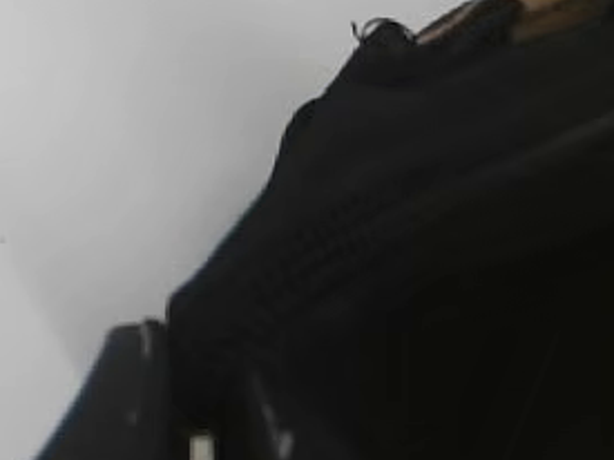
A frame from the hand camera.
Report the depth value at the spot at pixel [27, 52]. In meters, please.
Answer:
0.385
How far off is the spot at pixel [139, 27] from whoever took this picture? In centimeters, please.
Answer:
40.4
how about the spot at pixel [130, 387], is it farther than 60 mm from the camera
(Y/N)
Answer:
Y
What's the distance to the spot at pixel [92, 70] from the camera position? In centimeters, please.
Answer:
38.7
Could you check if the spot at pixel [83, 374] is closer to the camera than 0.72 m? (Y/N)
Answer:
Y
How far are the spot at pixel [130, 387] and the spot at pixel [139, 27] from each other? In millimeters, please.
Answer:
319
